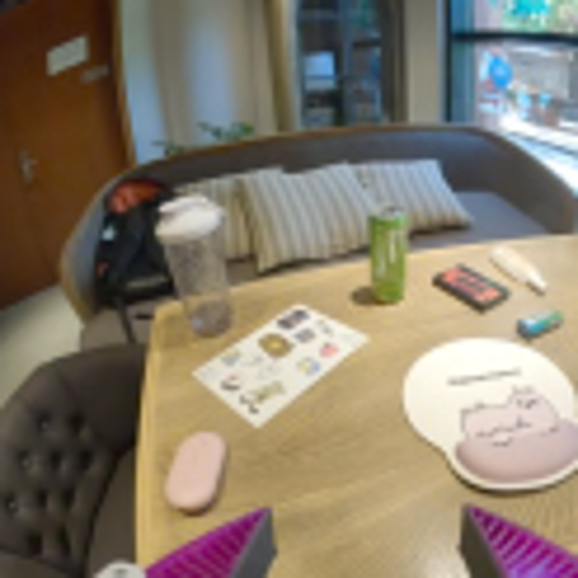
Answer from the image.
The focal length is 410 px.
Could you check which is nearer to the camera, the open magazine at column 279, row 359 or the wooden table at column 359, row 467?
The wooden table is closer.
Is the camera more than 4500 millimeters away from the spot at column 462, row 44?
No.
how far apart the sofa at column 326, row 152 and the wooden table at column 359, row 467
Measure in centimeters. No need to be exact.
Approximately 147 centimeters.
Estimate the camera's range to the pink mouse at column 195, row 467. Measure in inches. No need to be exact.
The pink mouse at column 195, row 467 sits about 16 inches away.
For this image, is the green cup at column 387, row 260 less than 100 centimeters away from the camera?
Yes.
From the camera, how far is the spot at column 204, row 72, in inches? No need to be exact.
Around 104 inches.
